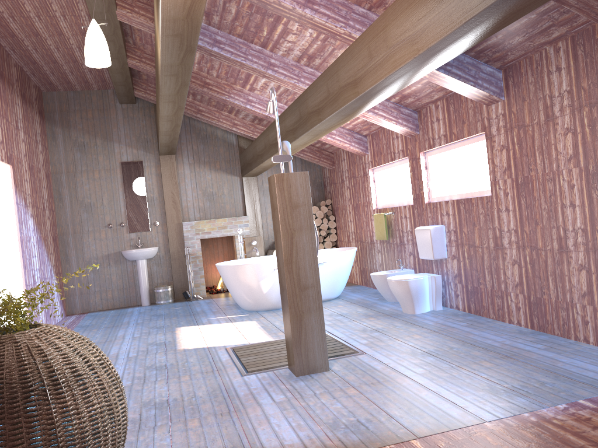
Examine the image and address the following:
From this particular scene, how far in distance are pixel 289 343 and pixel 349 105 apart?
6.20 ft

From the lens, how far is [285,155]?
4.03 meters

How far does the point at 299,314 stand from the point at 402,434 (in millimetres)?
1332

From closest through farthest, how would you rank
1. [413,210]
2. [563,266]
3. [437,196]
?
[563,266] < [437,196] < [413,210]

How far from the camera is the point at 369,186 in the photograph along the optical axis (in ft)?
24.4

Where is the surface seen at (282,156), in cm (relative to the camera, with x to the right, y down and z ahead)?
(-13, -52, 403)

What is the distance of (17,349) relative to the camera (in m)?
2.23

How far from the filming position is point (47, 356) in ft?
7.36

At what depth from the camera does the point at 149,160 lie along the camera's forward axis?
28.8 feet

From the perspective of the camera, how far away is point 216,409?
325cm

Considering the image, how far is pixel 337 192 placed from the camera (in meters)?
8.85

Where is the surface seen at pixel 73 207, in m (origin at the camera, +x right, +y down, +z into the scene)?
(-3.68, -0.26, 8.44)

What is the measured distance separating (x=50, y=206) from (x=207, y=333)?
4.01m

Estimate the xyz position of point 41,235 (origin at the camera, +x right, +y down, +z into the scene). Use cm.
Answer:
(-361, 17, 726)

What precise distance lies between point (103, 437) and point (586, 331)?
10.9 ft

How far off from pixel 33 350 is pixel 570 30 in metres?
3.80

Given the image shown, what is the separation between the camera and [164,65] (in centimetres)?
410

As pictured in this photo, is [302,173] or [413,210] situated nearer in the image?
[302,173]

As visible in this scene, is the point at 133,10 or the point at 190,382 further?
the point at 133,10

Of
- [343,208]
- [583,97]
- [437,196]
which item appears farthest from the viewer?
[343,208]

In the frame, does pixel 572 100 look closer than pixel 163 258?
Yes

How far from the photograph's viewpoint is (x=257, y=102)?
699 centimetres

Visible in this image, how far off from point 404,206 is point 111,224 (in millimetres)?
4910
